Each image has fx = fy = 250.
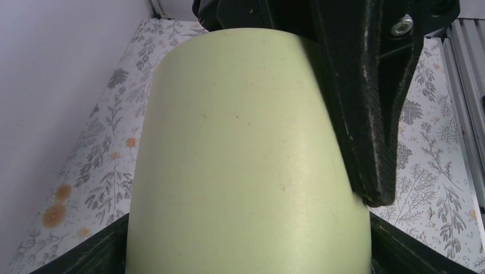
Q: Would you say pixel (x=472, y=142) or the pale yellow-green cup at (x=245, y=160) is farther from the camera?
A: pixel (x=472, y=142)
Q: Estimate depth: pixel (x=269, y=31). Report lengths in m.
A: 0.074
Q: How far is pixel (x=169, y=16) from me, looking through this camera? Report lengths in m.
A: 0.679
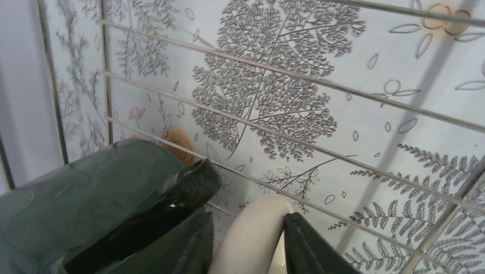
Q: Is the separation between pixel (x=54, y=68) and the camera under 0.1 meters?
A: no
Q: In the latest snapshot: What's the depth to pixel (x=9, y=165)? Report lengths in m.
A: 0.214
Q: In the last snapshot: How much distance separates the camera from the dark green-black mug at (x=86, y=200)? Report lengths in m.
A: 0.106
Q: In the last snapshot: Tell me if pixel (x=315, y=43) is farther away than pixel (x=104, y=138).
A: no
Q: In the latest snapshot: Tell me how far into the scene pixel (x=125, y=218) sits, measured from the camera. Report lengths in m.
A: 0.097
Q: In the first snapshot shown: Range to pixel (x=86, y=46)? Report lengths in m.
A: 0.478
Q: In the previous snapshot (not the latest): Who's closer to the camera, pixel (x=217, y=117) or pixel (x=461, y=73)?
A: pixel (x=217, y=117)
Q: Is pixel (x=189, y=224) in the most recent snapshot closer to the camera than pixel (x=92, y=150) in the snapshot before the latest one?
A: yes
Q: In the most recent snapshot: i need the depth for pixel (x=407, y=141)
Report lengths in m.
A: 0.122
